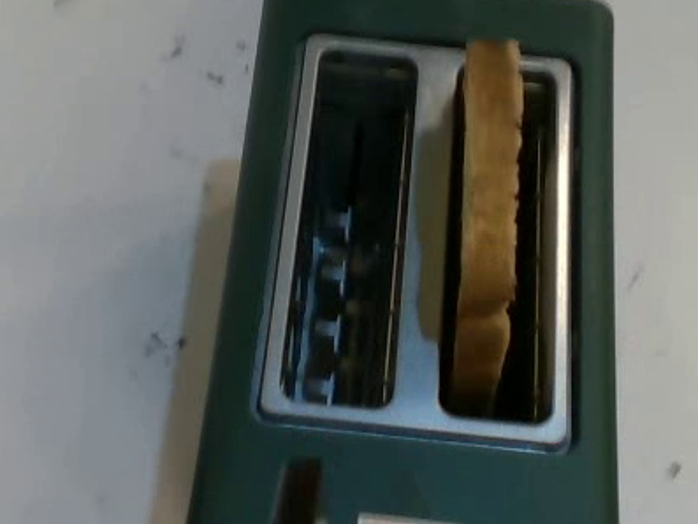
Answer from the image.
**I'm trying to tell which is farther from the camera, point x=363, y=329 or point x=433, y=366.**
point x=363, y=329

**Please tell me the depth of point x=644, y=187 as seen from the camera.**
53 centimetres

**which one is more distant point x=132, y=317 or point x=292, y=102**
point x=132, y=317

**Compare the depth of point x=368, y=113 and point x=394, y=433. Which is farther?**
point x=368, y=113

